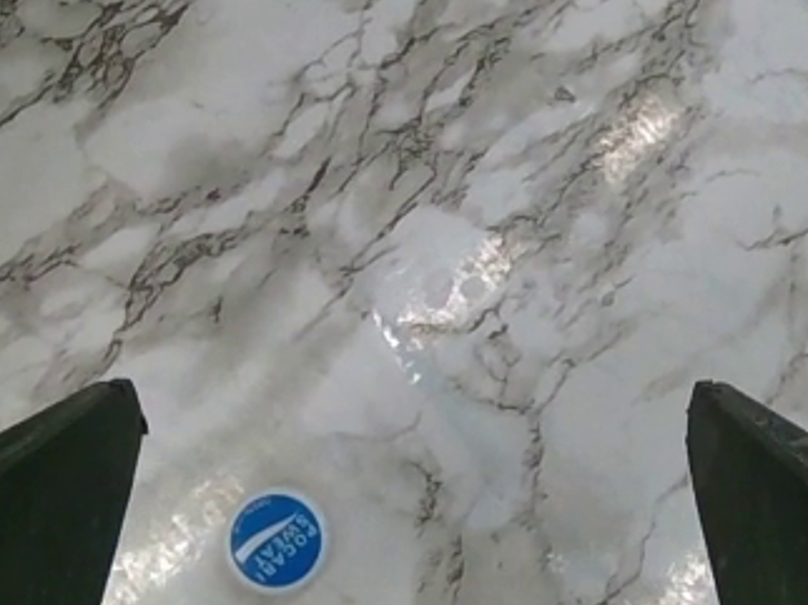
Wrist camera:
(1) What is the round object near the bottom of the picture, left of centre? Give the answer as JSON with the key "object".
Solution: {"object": "bottle cap"}
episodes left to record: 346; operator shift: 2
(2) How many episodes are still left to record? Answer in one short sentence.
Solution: There are 346 episodes left to record.
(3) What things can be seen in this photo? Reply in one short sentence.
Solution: A round blue and white bottle cap, a marble-patterned surface and two dark gripper fingers are in view.
(4) What would you say the width of the loose cap located at (274, 543) is in cm? Digits only.
Solution: 2.6
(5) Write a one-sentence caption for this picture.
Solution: A gripper hovers over a glossy marble-patterned surface with a Pocari Sweat cap on it.
